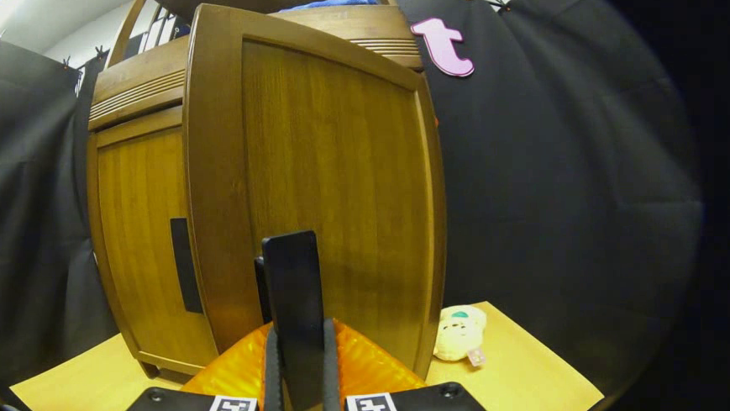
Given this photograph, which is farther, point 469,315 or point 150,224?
point 469,315

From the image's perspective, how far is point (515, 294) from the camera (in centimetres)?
86.3

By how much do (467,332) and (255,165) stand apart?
65.3 cm

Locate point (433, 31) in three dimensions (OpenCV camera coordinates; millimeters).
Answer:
(307, -717, 787)

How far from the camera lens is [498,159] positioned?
2.737 ft

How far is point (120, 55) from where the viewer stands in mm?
313

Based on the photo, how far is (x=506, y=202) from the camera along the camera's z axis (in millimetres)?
845

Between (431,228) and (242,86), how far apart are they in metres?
0.27

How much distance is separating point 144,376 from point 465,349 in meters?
0.77

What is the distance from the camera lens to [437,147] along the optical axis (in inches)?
13.71

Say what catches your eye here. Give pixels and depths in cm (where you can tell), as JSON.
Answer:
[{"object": "table", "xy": [516, 395]}, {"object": "plush toy", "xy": [459, 333], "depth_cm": 57.0}]

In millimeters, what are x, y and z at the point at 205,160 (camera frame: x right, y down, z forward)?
(-88, -29, 129)

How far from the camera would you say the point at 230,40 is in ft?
0.44

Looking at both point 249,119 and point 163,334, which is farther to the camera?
point 163,334

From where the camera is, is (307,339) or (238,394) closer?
(238,394)

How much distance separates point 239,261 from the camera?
14.5cm

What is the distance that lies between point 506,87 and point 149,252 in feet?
3.79

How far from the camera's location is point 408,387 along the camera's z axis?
0.08 metres
